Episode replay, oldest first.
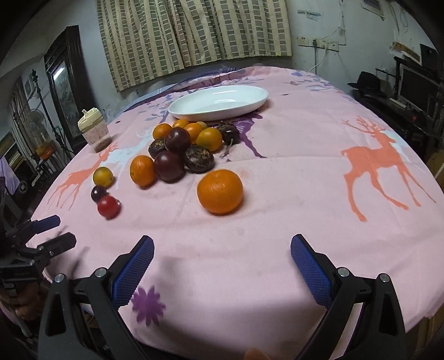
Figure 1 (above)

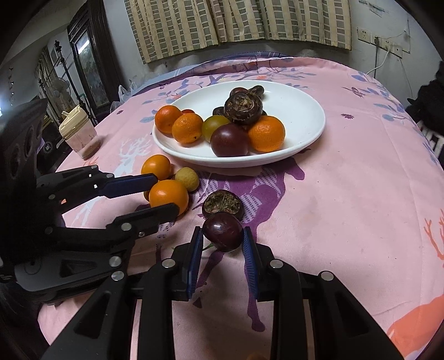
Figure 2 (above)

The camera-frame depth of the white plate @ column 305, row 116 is 221 millimeters.
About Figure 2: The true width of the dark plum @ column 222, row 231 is 29 millimeters.
